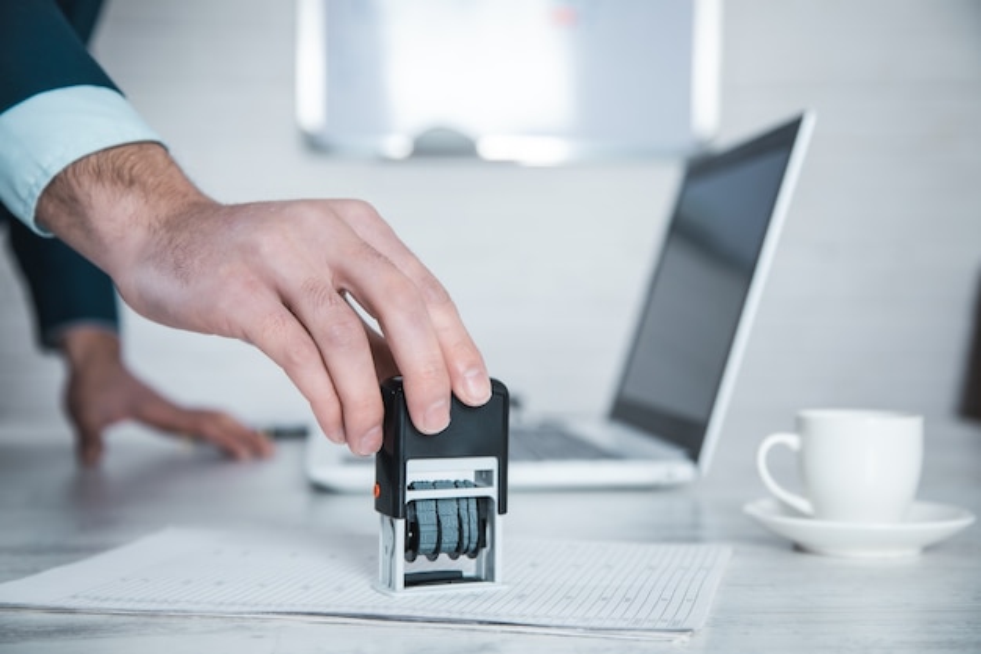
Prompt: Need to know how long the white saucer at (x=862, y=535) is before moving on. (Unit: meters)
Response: 0.122 meters end to end.

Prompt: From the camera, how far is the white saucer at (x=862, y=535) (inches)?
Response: The depth is 35.0 inches.

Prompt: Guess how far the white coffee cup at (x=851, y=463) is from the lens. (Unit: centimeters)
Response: That's 92.0 centimeters.

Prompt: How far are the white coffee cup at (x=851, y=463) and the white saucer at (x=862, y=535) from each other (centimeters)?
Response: The distance is about 4.7 centimeters.

